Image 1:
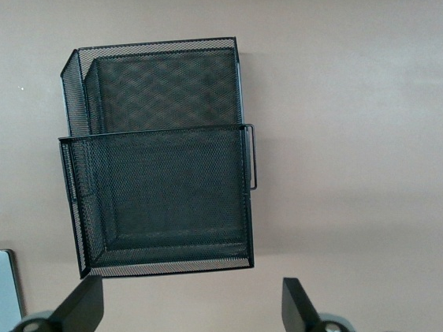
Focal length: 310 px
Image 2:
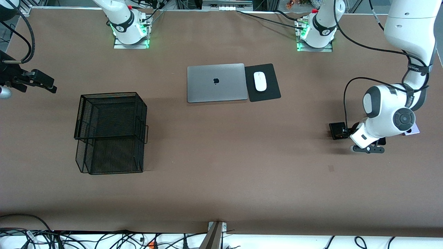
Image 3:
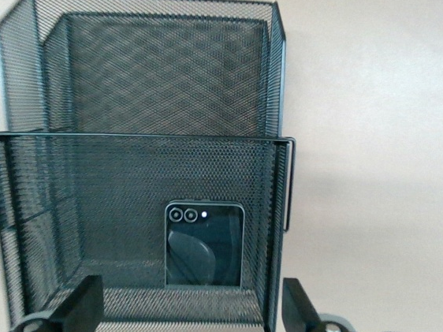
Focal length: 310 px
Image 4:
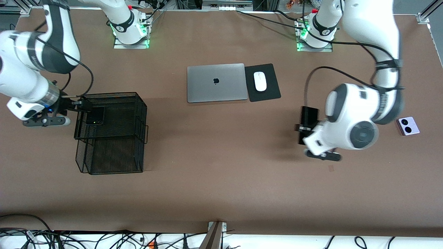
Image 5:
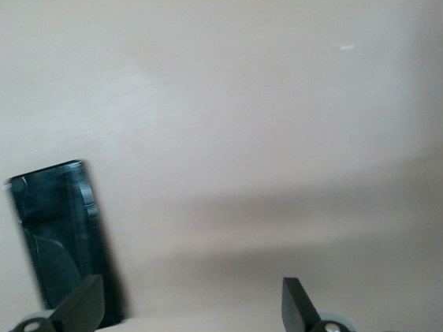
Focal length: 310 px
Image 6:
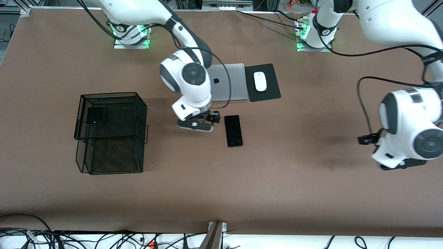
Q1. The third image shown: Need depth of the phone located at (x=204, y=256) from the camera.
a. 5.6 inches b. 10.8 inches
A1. b

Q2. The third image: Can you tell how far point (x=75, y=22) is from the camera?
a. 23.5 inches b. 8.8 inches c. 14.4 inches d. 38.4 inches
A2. c

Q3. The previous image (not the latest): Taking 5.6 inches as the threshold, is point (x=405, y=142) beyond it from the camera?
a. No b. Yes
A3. b

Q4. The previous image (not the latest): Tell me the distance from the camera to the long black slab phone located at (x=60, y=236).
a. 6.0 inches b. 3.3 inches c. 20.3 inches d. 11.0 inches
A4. d

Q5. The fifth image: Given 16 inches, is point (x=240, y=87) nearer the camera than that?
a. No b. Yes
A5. b

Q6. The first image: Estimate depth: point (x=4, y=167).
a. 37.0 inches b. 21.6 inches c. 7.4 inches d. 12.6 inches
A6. b

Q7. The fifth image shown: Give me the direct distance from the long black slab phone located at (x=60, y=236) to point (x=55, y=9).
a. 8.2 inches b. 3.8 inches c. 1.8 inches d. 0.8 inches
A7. a

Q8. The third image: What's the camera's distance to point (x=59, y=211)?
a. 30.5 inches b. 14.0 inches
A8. b

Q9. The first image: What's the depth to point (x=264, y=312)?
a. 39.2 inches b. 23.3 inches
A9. b

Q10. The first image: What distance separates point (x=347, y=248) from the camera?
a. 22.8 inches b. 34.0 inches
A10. a

